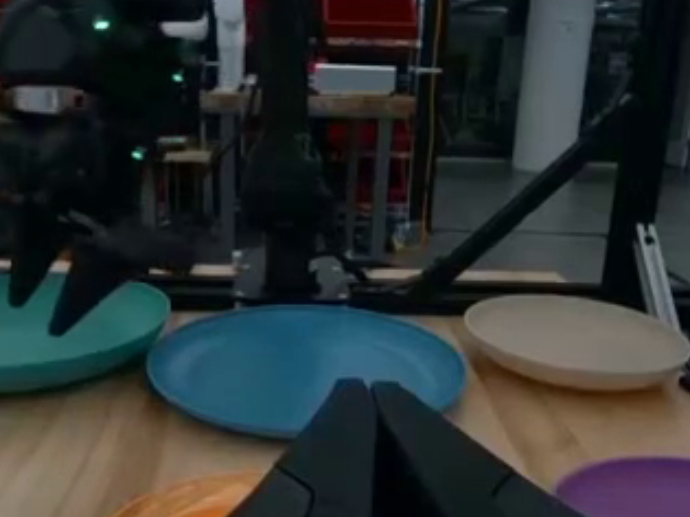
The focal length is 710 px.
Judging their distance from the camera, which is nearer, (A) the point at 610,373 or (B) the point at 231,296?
(A) the point at 610,373

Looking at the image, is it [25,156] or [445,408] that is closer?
[25,156]

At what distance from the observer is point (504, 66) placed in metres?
4.656

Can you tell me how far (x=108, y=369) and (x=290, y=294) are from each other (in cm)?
21.8

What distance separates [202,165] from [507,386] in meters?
2.196

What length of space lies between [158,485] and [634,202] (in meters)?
0.534

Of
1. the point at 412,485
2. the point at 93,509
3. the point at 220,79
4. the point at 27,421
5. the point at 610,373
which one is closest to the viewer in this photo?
the point at 412,485

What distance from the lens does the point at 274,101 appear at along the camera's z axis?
0.677 meters

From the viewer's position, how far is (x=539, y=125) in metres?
4.708

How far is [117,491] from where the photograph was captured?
0.406 metres

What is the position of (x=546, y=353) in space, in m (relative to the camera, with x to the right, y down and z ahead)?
(0.183, 0.088, 0.651)

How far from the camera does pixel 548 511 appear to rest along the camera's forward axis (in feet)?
0.214

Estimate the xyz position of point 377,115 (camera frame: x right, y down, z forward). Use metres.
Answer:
(0.111, -0.497, 2.515)

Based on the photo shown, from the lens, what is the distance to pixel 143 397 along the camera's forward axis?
522 mm

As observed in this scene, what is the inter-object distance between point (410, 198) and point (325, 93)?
95.5 centimetres

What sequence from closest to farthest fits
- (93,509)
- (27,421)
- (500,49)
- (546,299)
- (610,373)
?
(93,509)
(27,421)
(610,373)
(546,299)
(500,49)

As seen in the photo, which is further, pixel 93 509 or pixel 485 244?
pixel 485 244

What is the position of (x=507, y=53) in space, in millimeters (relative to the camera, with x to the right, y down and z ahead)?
(1029, -1302, 4648)

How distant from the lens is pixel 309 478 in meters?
0.071

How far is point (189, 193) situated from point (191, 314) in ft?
7.299

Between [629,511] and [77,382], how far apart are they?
15.68 inches

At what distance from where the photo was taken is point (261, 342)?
0.611 m

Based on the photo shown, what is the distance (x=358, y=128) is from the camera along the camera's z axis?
2.830 m
